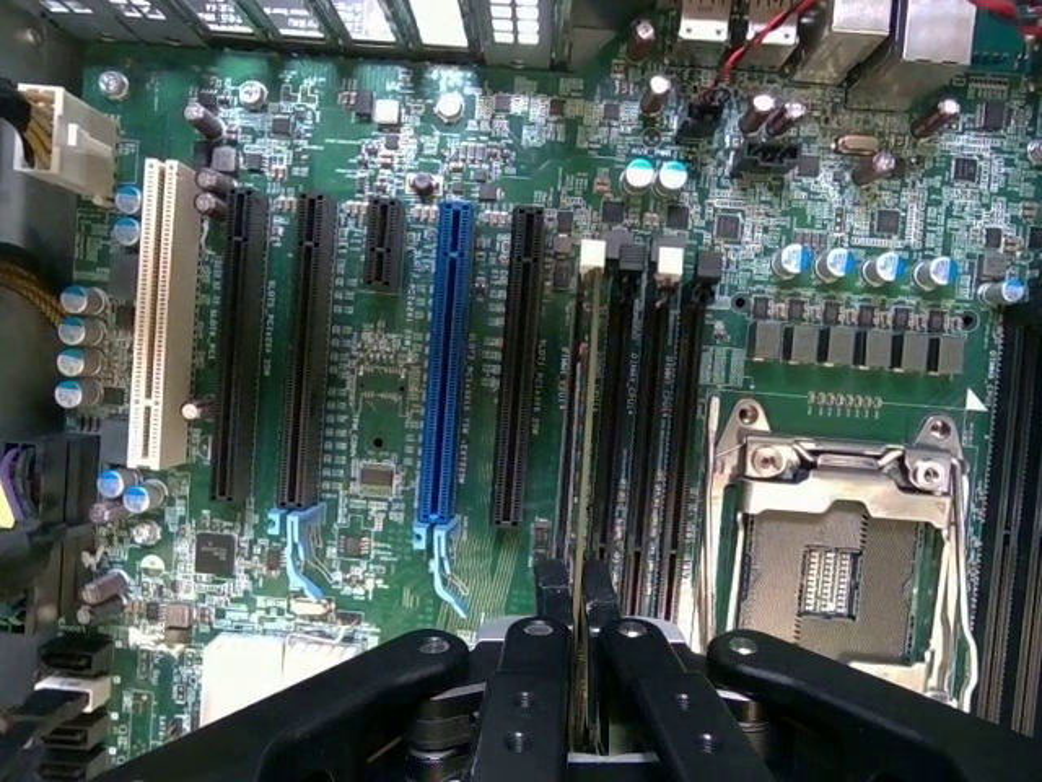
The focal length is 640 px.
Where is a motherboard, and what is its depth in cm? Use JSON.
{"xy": [376, 424], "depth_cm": 18.9}
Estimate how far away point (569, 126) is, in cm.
18.5
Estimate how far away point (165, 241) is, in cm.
17.3
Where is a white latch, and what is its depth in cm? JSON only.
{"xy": [590, 251], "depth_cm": 16.5}
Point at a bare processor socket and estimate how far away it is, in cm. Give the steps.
Location: (831, 571)
Opposite edges: (703, 527), (964, 559)
Size in pixels = sqrt((964 - 703)^2 + (559 - 527)^2) = 263 px
True size ≈ 7.6 cm
Distance = focal length * true size / size in pixels = 640 * 7.6 / 263 = 18.5 cm
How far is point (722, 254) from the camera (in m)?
0.166
